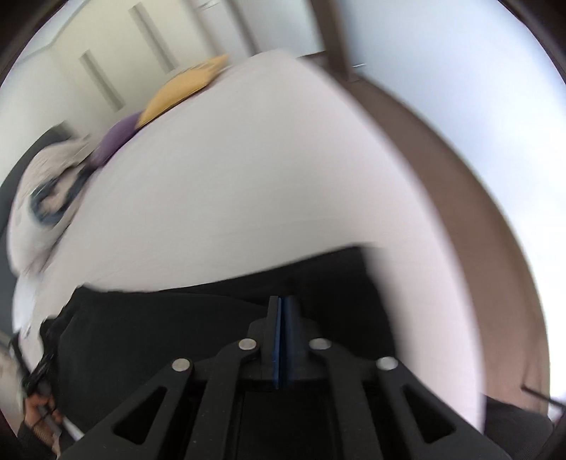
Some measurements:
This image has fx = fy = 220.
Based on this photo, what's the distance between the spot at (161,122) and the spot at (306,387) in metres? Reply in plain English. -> Around 0.910 meters.
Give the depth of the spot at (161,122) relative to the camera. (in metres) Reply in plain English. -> The depth is 0.641 meters.
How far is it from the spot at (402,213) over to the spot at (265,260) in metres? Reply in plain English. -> Best guess: 0.127 meters.
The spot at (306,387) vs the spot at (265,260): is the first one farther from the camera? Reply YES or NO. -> NO
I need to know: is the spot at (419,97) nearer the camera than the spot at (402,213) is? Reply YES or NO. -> NO
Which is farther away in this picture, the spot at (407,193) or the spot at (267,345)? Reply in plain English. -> Farther: the spot at (407,193)
